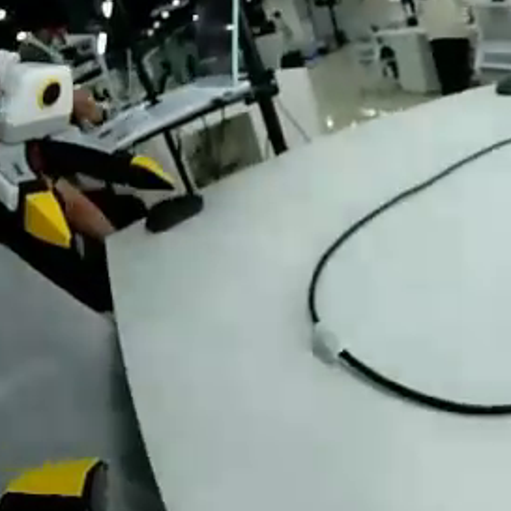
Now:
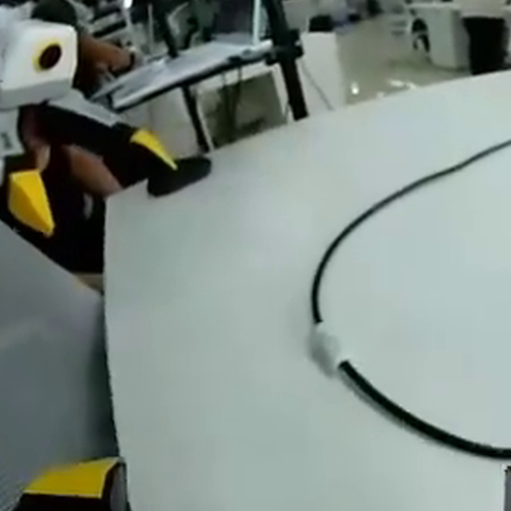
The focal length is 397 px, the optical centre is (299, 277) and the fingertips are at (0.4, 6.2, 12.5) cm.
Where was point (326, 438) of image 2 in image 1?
[332, 418]
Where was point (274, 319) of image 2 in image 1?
[277, 322]
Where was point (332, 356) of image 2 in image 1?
[332, 348]
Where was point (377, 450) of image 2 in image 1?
[378, 426]
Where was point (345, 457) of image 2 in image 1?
[350, 432]
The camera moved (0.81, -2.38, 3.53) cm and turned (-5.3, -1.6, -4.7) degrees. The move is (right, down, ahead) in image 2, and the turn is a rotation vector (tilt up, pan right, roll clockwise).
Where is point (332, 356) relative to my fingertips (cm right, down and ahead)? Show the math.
Same point in image 1: (332, 348)
Lens distortion: small
With the camera's turn undone = (332, 348) rotated by (5.3, 1.6, 4.7) degrees = (338, 314)
Parallax in y = 314 - 356 = -42 px
Pixels from centre = 314 - 277 = 37 px
Depth = (focal length * move down - pixels from centre * move ahead) / parallax = (397 * (-2.38) - 37 * 3.53) / (-42) = (-944.86 - 130.61) / (-42) = -1075.47 / (-42) = 25.6 cm
Right of the camera = (x - centre x) * depth / focal length = (332 - 299) * 25.6 / 397 = 2.1 cm
Down from the camera = (y - centre y) * depth / focal length = (356 - 277) * 25.6 / 397 = 5.1 cm
From the fingertips = (right, down, depth) - fingertips = (2.1, 5.1, 25.6) - (0.4, 6.2, 12.5) = (1.7, -1.1, 13.1) cm
Between the fingers? no
